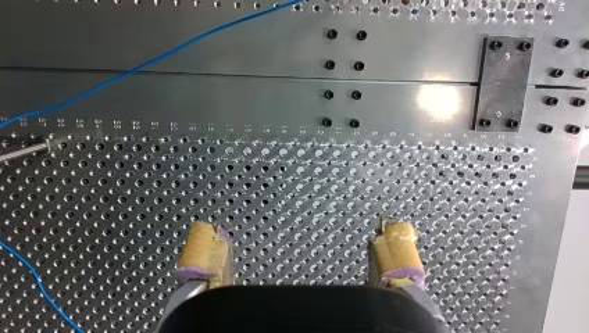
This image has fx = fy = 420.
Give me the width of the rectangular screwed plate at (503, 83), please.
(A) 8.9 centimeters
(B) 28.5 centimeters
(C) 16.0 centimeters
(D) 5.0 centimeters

(D) 5.0 centimeters

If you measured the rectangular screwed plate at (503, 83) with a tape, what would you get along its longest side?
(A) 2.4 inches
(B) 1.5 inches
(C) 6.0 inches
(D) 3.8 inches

(D) 3.8 inches

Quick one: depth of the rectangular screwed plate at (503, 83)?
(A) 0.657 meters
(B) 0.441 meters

(B) 0.441 meters

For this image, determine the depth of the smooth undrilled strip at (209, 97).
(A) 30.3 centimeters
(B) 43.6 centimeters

(B) 43.6 centimeters

